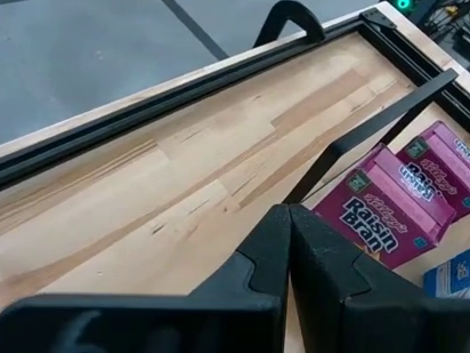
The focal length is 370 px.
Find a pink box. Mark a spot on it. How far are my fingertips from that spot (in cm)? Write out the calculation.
Where the fingertips would meet: pixel (292, 223), depth ≈ 11.0 cm
Pink box: pixel (386, 210), depth ≈ 25.8 cm
Forward = object depth - fingertip depth = 25.8 - 11.0 = 14.8 cm
Right of the fingertips ≈ 7.9 cm
Down from the fingertips ≈ 1.7 cm
Straight-line distance = sqrt(forward^2 + right^2 + down^2) = sqrt(14.8^2 + 7.9^2 + 1.7^2) = 16.9 cm
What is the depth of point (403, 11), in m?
2.057
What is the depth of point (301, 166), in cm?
46.8
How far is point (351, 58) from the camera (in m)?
0.646
